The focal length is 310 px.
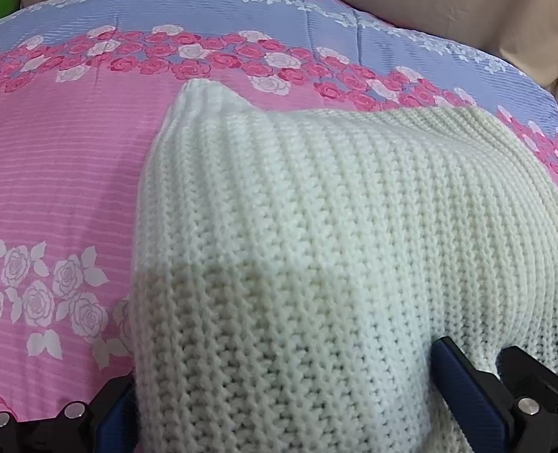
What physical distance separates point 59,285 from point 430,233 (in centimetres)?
17.6

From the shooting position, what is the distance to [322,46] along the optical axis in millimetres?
328

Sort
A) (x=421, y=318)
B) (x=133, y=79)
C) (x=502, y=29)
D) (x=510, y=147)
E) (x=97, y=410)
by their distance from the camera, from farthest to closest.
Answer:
(x=502, y=29) → (x=133, y=79) → (x=510, y=147) → (x=421, y=318) → (x=97, y=410)

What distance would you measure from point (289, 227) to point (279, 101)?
0.177 m

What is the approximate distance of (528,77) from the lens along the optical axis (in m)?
0.411

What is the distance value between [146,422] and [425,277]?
11.1cm

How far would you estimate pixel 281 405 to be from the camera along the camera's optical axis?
0.074m

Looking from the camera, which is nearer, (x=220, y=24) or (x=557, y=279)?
(x=557, y=279)

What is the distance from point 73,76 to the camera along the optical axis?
227 mm

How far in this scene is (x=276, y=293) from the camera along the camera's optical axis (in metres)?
0.088

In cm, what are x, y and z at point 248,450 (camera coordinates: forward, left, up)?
(6.8, 0.9, -6.0)

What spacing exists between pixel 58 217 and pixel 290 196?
141mm

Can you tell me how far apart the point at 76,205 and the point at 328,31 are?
36.7cm

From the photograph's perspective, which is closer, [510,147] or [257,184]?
[257,184]

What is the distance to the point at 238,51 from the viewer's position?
28.3 centimetres

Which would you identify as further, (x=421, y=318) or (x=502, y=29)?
(x=502, y=29)

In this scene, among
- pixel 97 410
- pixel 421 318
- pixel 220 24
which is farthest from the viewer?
pixel 220 24

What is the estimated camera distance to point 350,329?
8.9 cm

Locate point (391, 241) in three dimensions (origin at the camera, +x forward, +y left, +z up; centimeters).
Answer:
(10.7, -4.1, -0.5)

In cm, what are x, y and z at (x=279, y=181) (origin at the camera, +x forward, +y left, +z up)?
(10.4, 0.0, 1.5)

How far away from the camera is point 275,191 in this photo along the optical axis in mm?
102

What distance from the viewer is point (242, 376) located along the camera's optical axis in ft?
0.255

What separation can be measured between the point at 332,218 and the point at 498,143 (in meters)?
0.128
